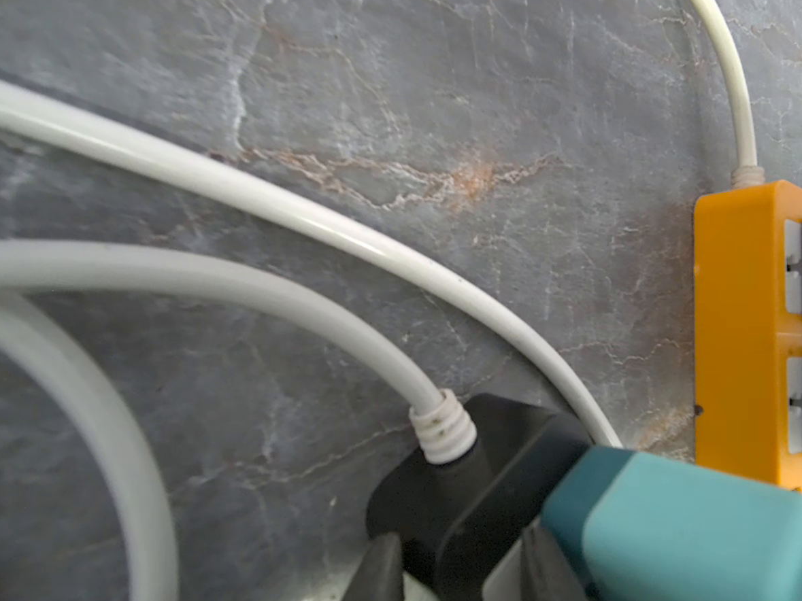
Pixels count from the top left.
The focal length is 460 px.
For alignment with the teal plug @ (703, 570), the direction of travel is right.
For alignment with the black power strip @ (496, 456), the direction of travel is right.
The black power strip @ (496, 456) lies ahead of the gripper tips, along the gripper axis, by 0.6 in.
